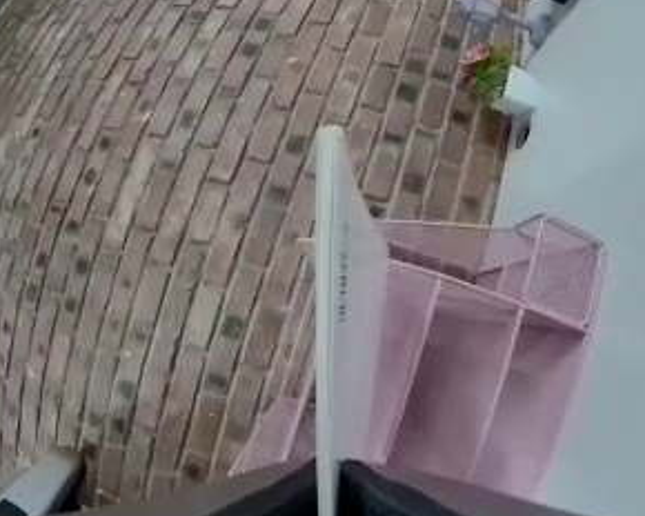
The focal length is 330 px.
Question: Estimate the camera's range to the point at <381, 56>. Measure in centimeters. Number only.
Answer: 67.6

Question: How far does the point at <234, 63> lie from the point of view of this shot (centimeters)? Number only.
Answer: 68.4

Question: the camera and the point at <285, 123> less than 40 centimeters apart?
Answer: no

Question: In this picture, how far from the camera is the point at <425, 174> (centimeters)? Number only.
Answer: 62.5

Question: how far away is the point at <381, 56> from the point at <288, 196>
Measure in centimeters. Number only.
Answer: 38.0

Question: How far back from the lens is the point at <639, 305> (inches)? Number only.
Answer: 8.2

